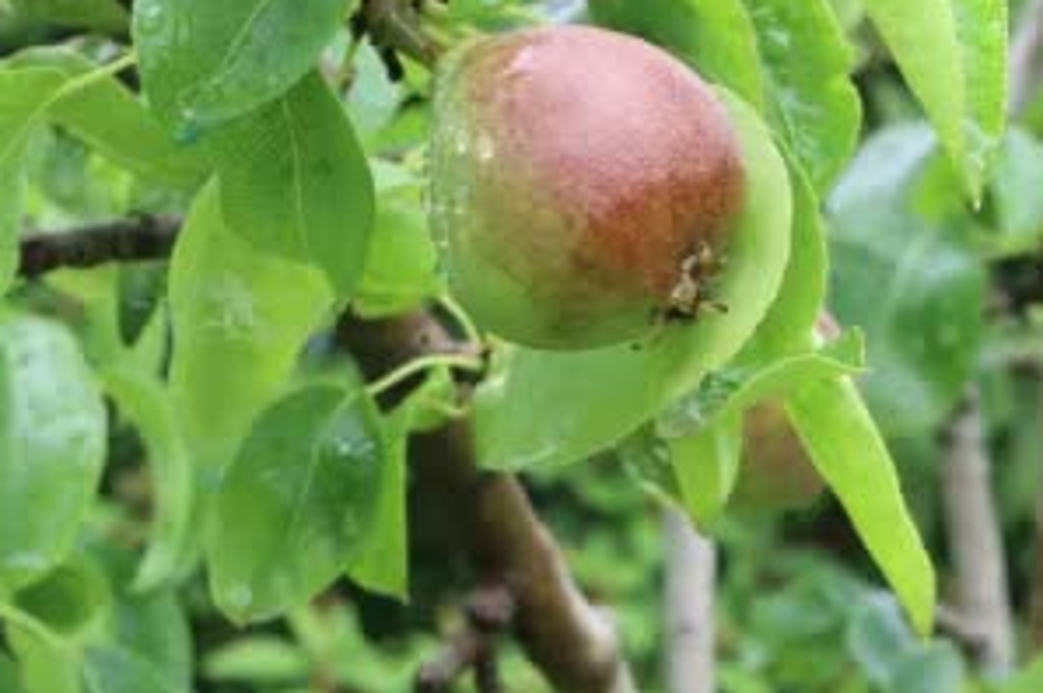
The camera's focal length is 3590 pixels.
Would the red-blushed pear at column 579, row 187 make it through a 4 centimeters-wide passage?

Nope

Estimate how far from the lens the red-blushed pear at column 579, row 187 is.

565 millimeters

